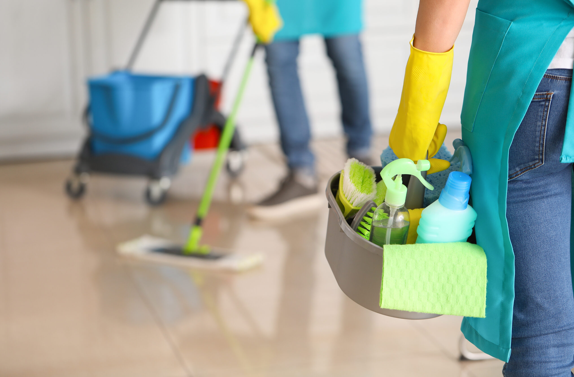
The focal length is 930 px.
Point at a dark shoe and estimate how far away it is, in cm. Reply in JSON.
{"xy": [289, 198], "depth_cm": 391.9}
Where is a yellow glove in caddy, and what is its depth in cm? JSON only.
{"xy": [423, 108], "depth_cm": 173.7}
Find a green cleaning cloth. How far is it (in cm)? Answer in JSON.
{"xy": [435, 279], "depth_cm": 165.3}
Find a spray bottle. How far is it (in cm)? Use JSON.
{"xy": [395, 202], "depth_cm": 168.4}
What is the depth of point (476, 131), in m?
1.753
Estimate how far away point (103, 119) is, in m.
4.033
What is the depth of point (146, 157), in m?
4.007
